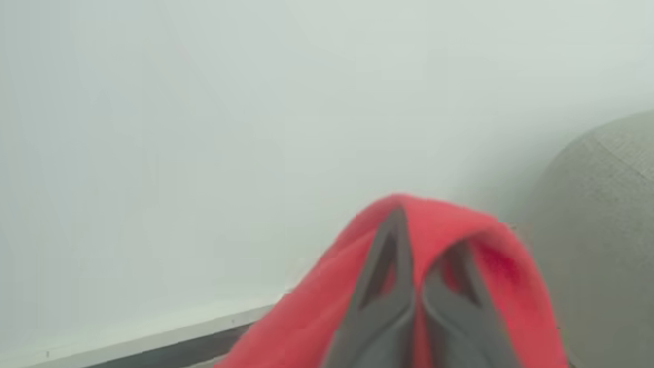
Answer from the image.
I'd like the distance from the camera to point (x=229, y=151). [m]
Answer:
approximately 0.563 metres
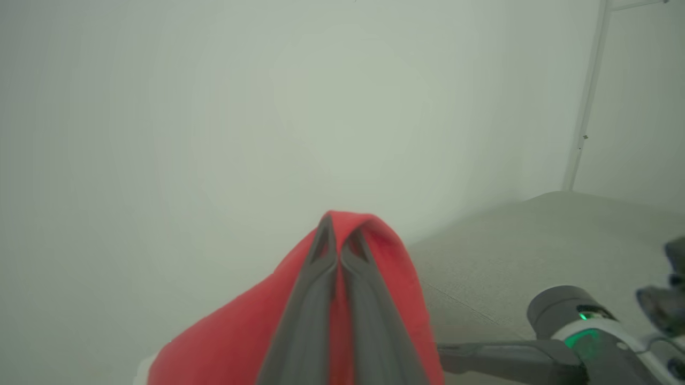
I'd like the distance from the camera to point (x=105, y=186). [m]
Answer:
approximately 0.383 metres
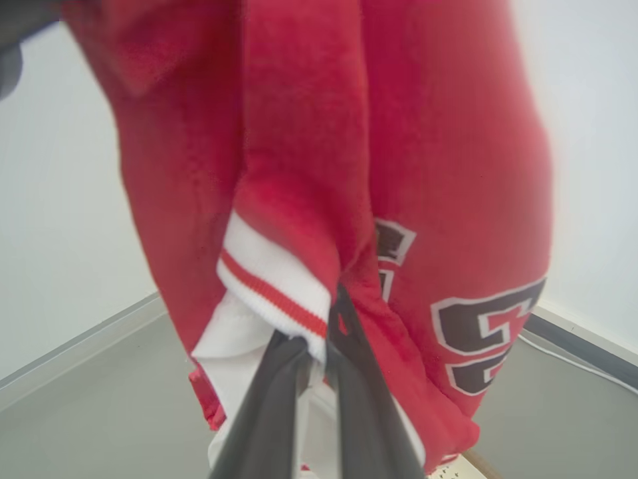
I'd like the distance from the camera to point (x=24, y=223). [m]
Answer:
approximately 0.525 metres
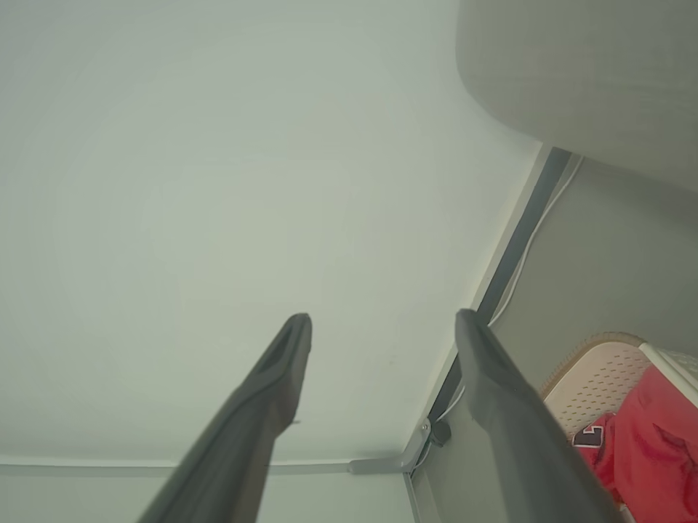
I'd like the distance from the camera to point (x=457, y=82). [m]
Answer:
approximately 0.581 metres
